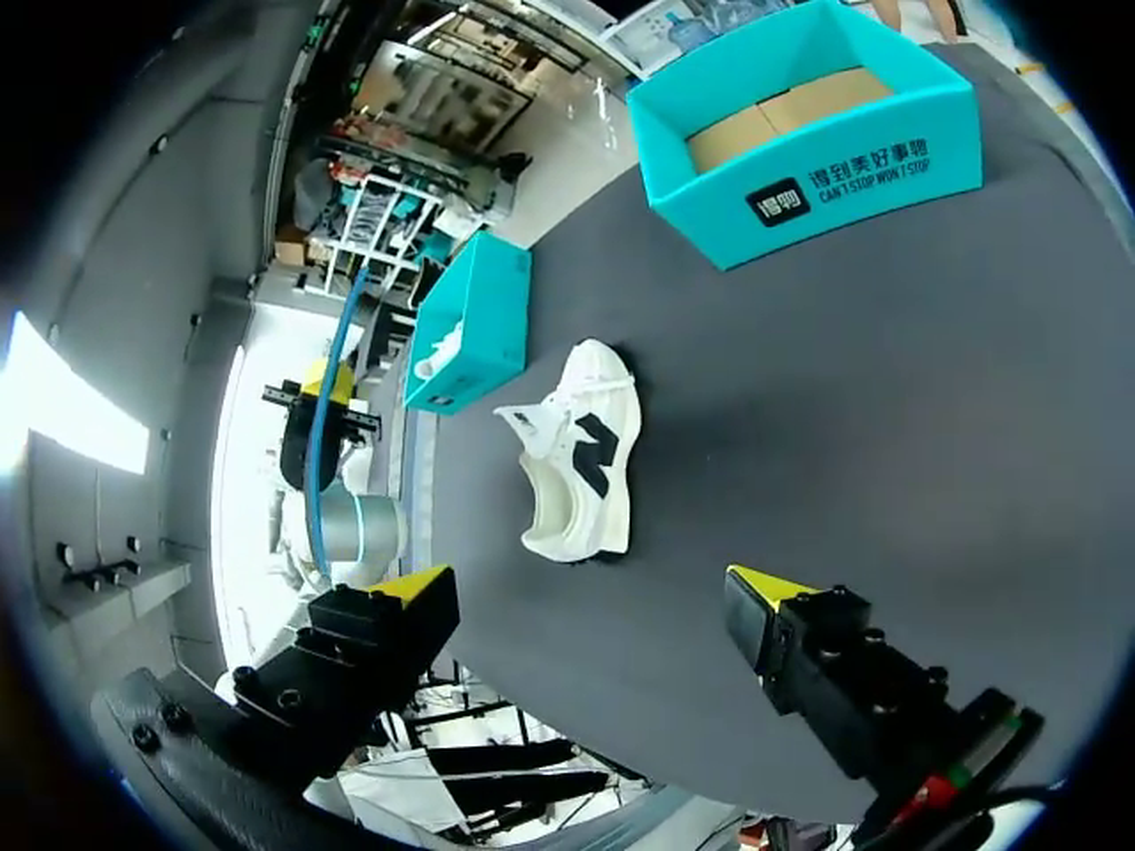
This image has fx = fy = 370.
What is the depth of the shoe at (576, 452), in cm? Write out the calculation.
Actual size ≈ 21.8 cm
Edges: (561, 378), (597, 553)
Size in the image = sqrt((597 - 561)^2 + (553 - 378)^2) = 179 px
Distance from the camera = focal length * actual size / size in the image = 370 * 21.8 / 179 = 45.1 cm
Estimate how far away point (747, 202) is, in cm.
28.5
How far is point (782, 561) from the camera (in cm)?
30.8
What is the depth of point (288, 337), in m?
3.40
